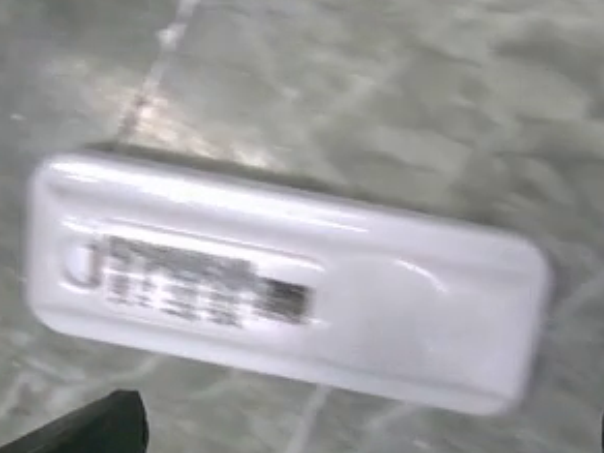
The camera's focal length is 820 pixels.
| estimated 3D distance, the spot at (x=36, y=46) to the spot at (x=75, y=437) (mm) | 132 |
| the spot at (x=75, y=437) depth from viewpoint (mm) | 122 |
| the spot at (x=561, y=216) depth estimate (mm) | 207 |
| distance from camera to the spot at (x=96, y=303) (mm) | 212 |
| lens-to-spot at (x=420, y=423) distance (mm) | 226 |
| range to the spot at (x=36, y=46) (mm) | 223 |
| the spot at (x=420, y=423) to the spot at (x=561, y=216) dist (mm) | 71 |
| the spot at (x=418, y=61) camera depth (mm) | 205 |
